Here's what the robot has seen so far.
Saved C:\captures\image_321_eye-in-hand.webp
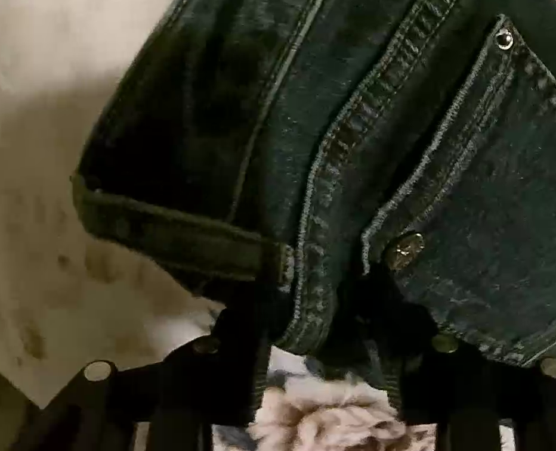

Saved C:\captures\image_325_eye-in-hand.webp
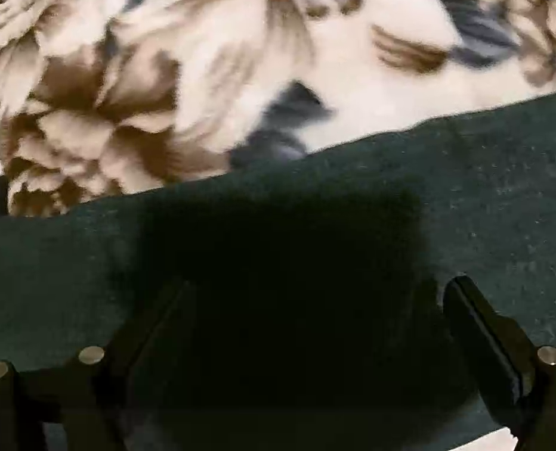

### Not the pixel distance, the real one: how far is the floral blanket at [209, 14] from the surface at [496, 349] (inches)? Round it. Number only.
6

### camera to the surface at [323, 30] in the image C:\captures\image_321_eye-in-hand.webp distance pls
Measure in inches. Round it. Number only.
4

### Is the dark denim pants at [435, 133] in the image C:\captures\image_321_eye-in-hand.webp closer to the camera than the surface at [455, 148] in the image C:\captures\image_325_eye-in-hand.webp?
yes

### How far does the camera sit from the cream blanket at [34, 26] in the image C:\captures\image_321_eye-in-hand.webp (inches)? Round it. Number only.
4

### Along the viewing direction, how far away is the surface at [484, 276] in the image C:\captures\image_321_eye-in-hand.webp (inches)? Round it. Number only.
5

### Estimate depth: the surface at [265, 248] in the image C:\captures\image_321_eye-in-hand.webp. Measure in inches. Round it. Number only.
4

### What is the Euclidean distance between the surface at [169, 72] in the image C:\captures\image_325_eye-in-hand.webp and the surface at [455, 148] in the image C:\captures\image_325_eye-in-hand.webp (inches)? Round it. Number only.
5

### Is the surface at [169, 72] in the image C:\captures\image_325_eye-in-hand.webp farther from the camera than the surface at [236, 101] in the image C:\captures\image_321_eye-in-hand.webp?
yes

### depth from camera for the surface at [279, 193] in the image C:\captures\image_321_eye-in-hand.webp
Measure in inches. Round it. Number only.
4

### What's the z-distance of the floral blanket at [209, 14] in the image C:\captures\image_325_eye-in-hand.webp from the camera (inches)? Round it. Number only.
6

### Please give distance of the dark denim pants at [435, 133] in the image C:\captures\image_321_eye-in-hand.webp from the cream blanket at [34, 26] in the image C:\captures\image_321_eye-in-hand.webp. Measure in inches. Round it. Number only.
6

